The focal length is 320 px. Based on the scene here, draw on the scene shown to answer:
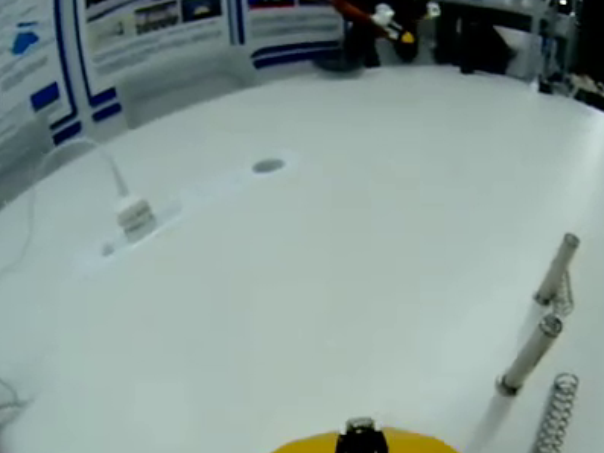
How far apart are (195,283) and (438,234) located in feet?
0.661

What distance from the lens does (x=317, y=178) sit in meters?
0.356

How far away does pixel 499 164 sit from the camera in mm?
368

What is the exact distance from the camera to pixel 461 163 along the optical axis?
0.371 meters

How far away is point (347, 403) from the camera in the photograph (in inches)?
5.80

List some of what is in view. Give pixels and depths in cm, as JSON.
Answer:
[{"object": "spring", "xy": [557, 412], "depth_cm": 11.0}]

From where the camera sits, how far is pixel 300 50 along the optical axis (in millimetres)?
2199

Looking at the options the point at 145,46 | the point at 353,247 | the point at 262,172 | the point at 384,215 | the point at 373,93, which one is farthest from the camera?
the point at 145,46

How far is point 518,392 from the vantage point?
13.2 centimetres

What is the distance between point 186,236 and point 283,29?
225.4 cm

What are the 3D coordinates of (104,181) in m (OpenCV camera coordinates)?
(-0.337, -0.089, 0.474)

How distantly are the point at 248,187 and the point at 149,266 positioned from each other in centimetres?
14.1

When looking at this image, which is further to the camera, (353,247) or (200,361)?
(353,247)

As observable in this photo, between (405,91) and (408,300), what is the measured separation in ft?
2.306

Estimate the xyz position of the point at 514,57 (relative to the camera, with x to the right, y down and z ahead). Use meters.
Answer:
(1.371, -1.267, 1.659)

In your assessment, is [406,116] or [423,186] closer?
[423,186]

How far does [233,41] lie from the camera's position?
186.0cm

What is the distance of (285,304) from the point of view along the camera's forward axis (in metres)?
0.211
